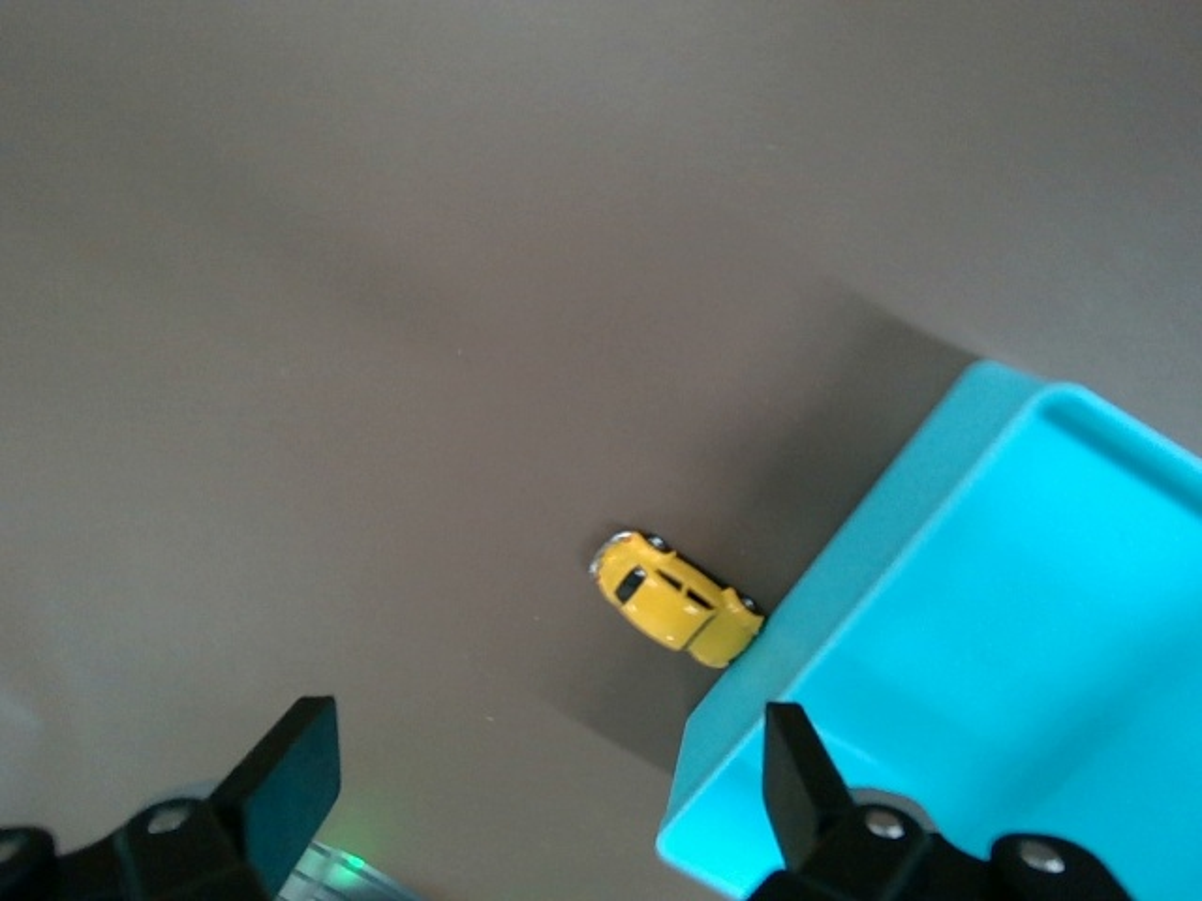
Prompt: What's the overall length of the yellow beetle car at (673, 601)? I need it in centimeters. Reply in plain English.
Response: The estimate for the length of the yellow beetle car at (673, 601) is 11.1 cm.

